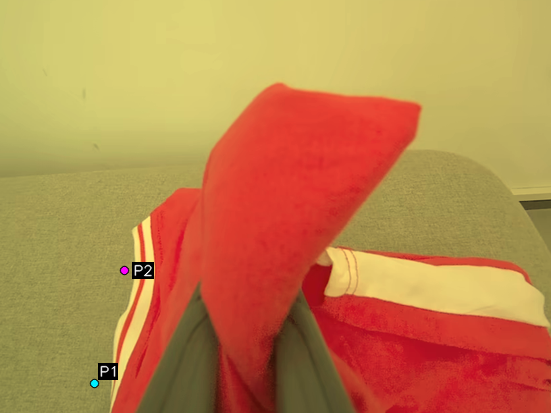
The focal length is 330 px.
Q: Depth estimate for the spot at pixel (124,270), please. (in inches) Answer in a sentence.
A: In this image, the depth of the spot at pixel (124,270) is roughly 10.5 inches.
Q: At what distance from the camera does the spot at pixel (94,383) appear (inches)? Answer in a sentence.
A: The spot at pixel (94,383) has a depth from the camera of 8.8 inches.
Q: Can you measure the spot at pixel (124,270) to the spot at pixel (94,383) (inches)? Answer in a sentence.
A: The distance of the spot at pixel (124,270) from the spot at pixel (94,383) is about 3.3 inches.
